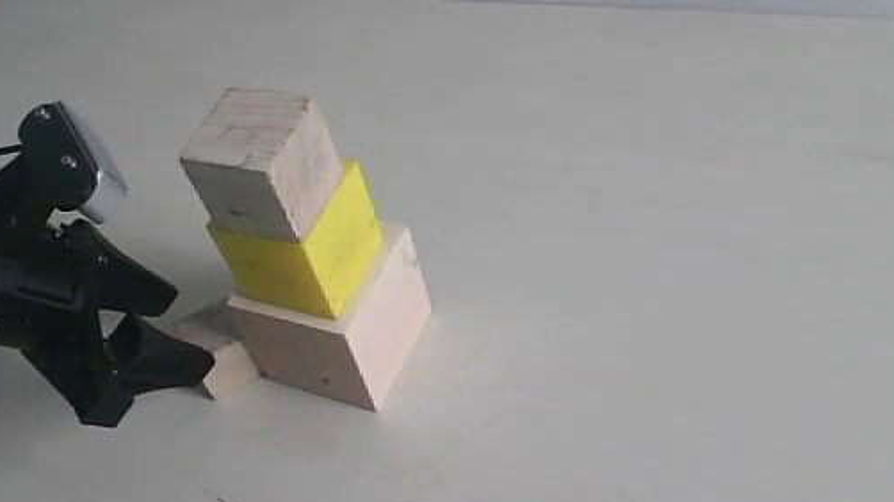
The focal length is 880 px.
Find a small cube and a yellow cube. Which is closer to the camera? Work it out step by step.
Small cube: pixel (260, 164), depth ≈ 38.5 cm
Yellow cube: pixel (312, 276), depth ≈ 44.1 cm
Comparison: 38.5 < 44.1
Closer to the camera: small cube
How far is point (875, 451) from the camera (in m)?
0.44
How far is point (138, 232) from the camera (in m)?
0.68
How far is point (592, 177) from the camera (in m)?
0.60
